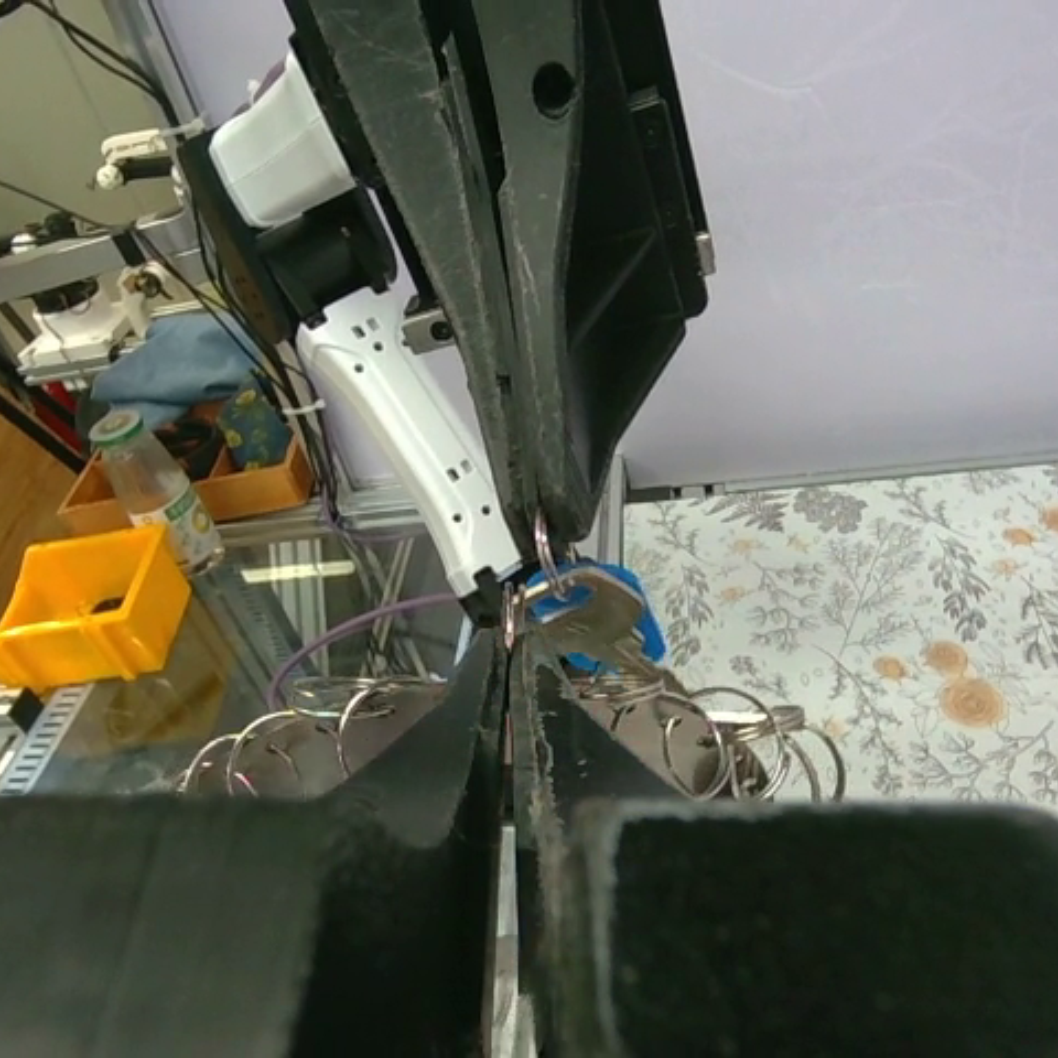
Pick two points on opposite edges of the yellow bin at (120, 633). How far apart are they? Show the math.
Actual size ≈ 16.8 cm
Opposite edges: (3, 616), (187, 597)
Size in pixels = √((187 − 3)² + (616 − 597)²) = 185 px
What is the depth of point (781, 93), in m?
0.63
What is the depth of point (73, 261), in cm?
73.0
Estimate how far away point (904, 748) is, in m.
0.55
